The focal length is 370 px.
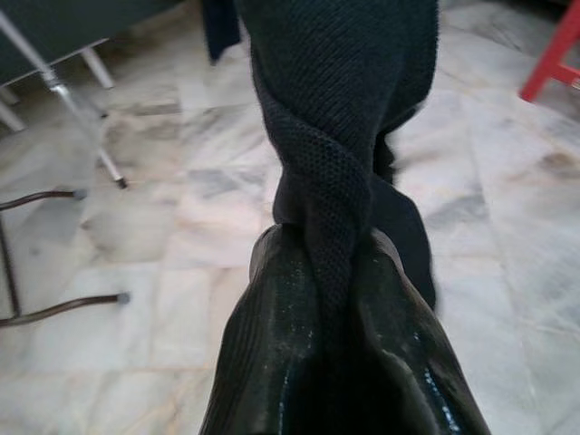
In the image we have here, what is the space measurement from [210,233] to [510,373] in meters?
0.742

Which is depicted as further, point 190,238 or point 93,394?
point 190,238

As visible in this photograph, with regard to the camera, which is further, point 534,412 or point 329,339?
point 534,412

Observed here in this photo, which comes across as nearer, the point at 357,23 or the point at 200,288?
the point at 357,23

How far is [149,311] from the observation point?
2.826 feet

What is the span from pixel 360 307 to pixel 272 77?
42 millimetres

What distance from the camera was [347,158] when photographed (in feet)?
0.201

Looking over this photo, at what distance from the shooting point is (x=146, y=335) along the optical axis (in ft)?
2.724

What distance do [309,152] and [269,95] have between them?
0.56 inches

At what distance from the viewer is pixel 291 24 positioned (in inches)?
2.42

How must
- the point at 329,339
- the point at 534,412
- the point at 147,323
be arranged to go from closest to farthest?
1. the point at 329,339
2. the point at 534,412
3. the point at 147,323

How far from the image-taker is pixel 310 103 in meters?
0.063

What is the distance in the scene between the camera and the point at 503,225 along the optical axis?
0.884m

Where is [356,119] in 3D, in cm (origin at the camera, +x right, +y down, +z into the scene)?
(1.1, -1.7, 6.4)

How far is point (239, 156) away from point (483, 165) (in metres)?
0.694

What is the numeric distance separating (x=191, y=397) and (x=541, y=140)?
1098 mm

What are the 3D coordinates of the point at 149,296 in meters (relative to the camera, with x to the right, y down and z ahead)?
(-0.349, 0.199, 0.882)

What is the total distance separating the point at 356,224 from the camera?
64 millimetres

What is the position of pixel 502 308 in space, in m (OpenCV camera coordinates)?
(0.451, 0.204, 0.787)

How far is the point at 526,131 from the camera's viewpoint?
102.4 cm

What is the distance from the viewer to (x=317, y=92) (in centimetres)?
6.2

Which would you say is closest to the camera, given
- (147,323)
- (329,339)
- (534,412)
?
(329,339)

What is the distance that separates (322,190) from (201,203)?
3.305 ft
